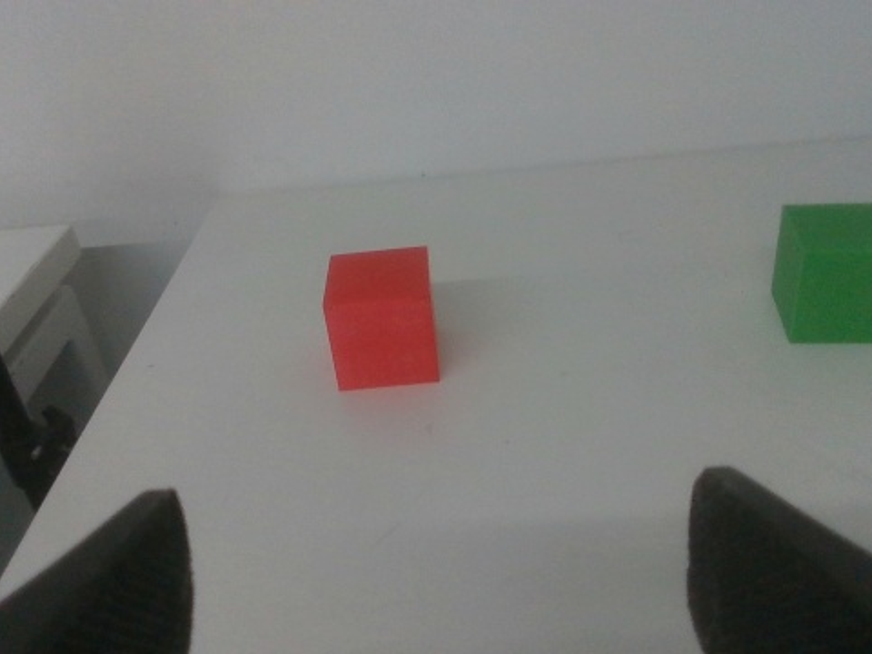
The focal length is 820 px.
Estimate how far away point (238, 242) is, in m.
0.588
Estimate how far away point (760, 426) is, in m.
0.358
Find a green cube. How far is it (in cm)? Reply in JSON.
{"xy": [847, 271], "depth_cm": 38.5}
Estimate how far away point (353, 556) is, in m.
0.320
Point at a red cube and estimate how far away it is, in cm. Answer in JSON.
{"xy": [386, 317], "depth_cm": 39.7}
